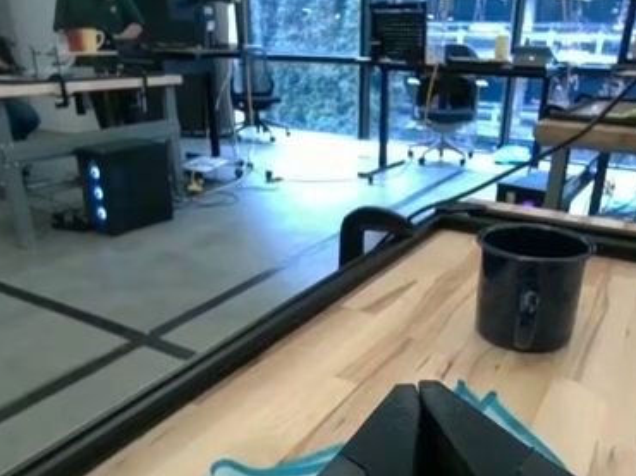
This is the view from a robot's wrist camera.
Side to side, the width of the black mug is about 8.7 cm.
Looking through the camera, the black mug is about 46.7 cm away.
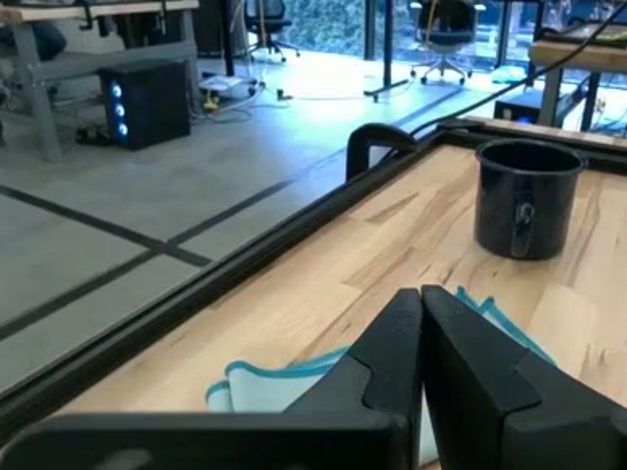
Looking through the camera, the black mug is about 46.9 cm away.
